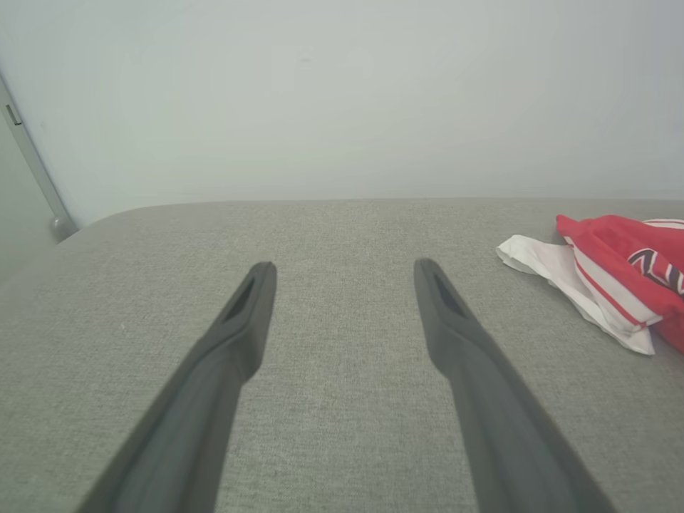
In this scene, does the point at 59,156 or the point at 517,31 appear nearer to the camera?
the point at 517,31

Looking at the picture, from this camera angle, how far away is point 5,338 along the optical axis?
0.284 m

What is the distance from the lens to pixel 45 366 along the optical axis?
253mm

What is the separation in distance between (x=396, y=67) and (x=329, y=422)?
53.0 centimetres

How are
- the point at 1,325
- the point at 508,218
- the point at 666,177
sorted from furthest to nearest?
the point at 666,177 > the point at 508,218 > the point at 1,325

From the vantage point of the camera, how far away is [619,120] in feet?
1.798

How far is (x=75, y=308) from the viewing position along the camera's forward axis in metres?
0.306

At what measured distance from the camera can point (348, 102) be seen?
578 mm

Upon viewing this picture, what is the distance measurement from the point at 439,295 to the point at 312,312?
7.71 inches

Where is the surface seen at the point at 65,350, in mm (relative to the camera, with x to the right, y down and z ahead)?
(-206, 70, 266)

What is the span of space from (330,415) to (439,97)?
0.528 meters

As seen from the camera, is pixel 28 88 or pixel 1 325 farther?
pixel 28 88

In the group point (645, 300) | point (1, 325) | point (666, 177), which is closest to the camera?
point (645, 300)

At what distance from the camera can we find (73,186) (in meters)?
0.714

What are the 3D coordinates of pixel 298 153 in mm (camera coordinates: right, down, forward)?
(-79, -188, 633)

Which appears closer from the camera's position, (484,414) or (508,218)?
(484,414)

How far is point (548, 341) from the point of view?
9.29 inches

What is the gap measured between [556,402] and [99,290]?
1.230ft

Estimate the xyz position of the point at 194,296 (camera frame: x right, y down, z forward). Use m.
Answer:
(-0.125, 0.033, 0.304)

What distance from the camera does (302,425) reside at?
203 mm

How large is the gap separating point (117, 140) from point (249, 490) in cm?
68.7

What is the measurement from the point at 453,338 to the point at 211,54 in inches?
25.01

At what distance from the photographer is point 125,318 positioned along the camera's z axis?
28.7 centimetres
